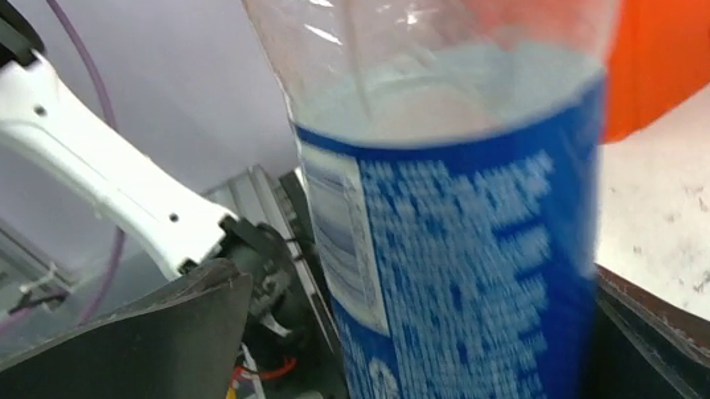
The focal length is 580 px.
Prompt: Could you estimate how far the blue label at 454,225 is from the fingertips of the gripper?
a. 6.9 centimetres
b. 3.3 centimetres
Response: a. 6.9 centimetres

